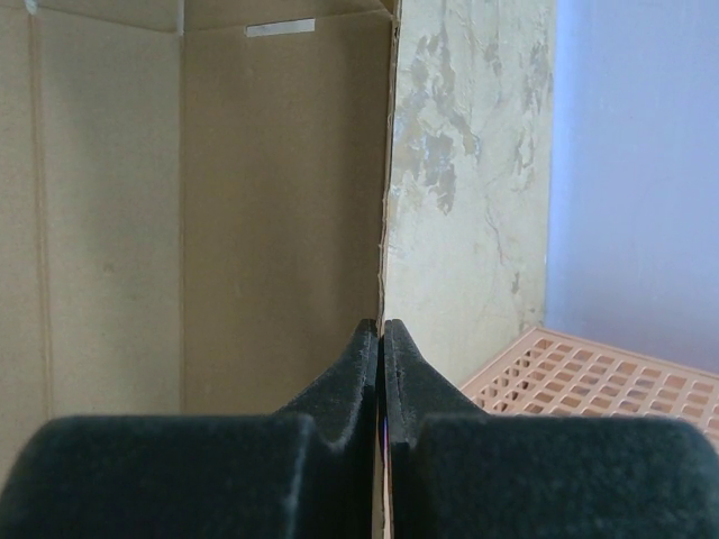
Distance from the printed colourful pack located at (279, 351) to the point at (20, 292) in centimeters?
I can't see the printed colourful pack here.
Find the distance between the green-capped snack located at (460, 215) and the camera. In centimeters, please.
I don't see any green-capped snack in this image.
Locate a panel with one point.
(125, 202)
